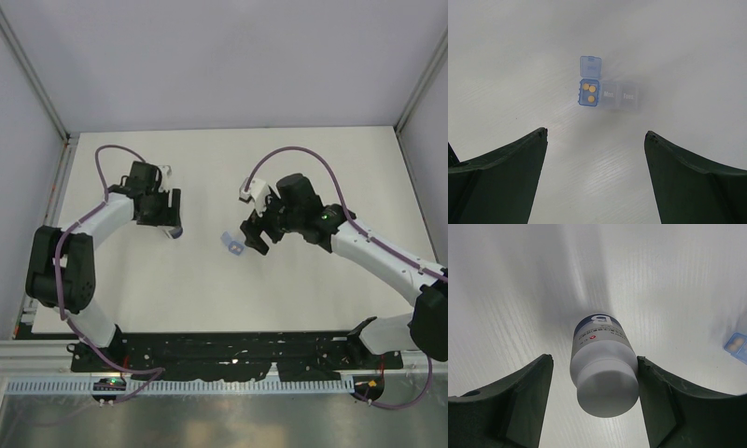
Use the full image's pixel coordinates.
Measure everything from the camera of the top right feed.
1. How far away along the pointing direction is the organizer at (609,94) from the gripper fingertips? No need to be exact.
11 centimeters
2. Which direction and how far sideways to align the fingertips with the organizer at (609,94)? No need to be exact.
right 2 centimeters
